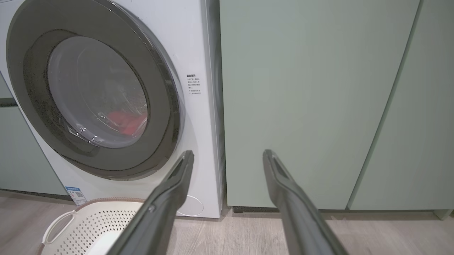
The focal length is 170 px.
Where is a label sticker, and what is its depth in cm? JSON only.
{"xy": [193, 79], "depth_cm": 42.6}
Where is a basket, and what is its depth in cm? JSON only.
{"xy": [101, 217], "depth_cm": 62.2}
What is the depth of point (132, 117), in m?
0.56
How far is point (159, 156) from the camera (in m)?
0.49
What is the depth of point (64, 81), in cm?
49.4
